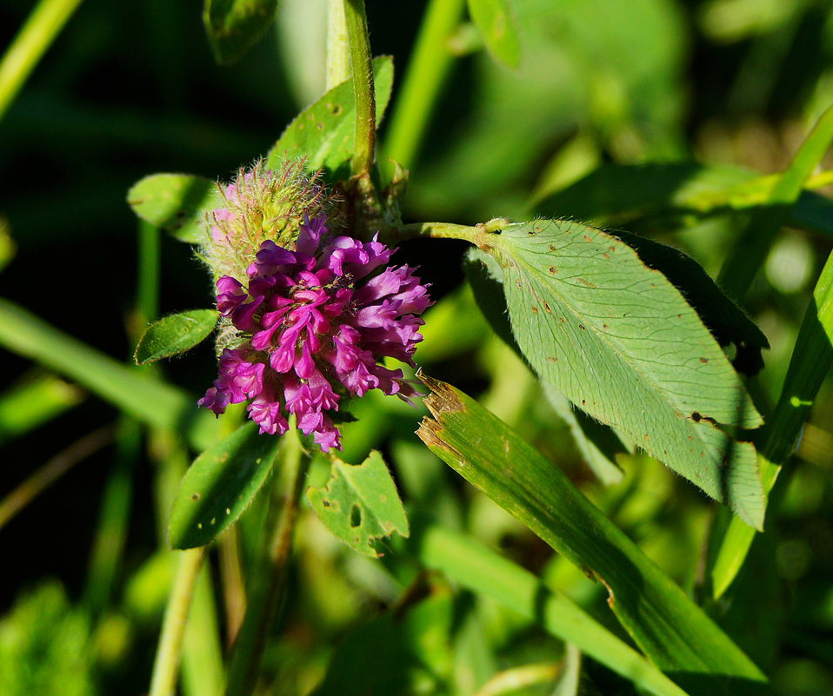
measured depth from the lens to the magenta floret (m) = 0.120
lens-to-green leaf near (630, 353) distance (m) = 0.123
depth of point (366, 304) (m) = 0.124
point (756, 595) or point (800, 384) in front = point (800, 384)
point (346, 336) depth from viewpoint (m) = 0.120
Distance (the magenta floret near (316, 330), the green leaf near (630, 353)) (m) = 0.032
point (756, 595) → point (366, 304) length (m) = 0.073
